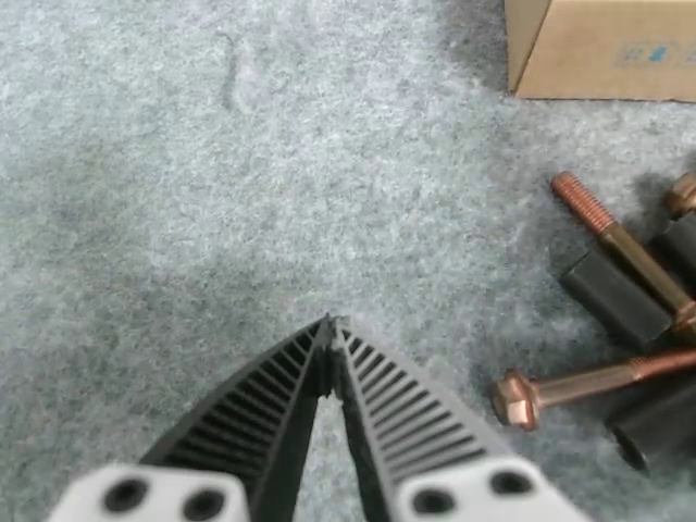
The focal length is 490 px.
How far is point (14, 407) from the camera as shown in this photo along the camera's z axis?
0.583 ft

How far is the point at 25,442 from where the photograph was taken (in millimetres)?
173

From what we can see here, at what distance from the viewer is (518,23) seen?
204mm

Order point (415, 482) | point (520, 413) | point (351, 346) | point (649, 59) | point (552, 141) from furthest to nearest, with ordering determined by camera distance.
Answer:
point (552, 141), point (649, 59), point (520, 413), point (351, 346), point (415, 482)

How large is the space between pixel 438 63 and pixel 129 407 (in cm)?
19.1

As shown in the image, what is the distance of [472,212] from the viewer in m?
0.20

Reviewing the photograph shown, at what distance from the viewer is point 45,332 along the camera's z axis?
7.37 inches

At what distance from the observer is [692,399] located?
0.506 ft

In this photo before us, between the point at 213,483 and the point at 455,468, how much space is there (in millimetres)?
37

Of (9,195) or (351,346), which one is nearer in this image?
(351,346)

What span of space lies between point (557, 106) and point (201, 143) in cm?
15.4

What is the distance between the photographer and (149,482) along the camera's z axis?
0.237 feet

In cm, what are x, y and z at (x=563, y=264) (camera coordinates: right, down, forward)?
(8.1, 0.1, 18.5)

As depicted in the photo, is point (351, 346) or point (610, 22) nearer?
point (351, 346)

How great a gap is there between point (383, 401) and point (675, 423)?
0.368 feet

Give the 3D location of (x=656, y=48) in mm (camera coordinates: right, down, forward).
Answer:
(111, -77, 176)

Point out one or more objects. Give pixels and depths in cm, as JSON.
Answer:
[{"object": "sleeve", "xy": [616, 295], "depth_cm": 16.7}]

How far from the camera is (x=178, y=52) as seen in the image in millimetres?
233
